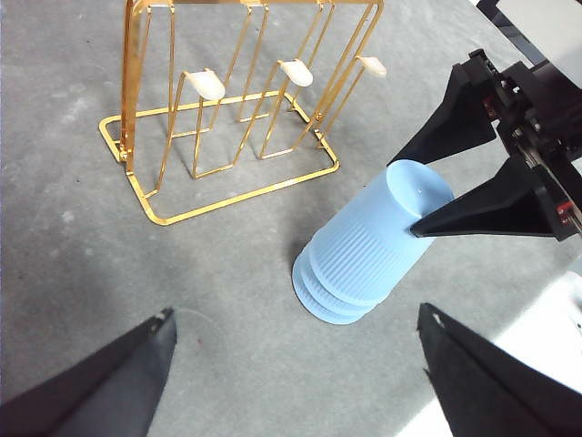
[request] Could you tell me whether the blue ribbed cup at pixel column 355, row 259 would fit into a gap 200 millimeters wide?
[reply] yes
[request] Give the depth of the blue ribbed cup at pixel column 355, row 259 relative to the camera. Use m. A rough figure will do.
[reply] 0.31 meters
